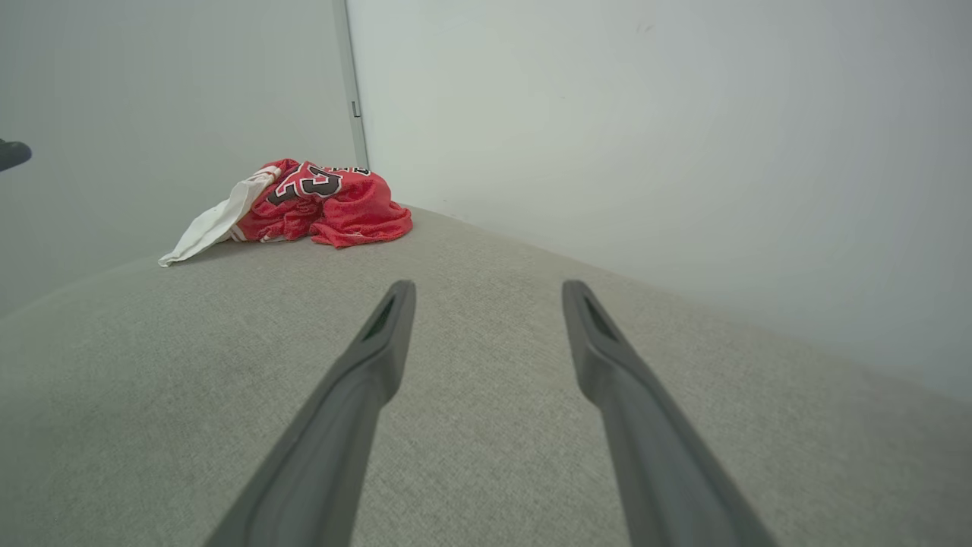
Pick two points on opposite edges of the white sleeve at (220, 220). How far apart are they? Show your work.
Actual size ~ 16.3 cm
Edge pixels: (167, 266), (279, 171)
Size in the image = sqrt((279 - 167)**2 + (266 - 171)**2) = 147 px
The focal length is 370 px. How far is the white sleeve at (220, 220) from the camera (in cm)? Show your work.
Depth = focal length * actual size / size in the image = 370 * 16.3 / 147 = 41.0 cm
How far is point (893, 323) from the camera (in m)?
0.400
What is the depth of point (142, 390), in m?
0.245
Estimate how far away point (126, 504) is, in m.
0.181
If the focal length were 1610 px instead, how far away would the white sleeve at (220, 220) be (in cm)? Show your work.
Depth = focal length * actual size / size in the image = 1610 * 16.3 / 147 = 178.5 cm
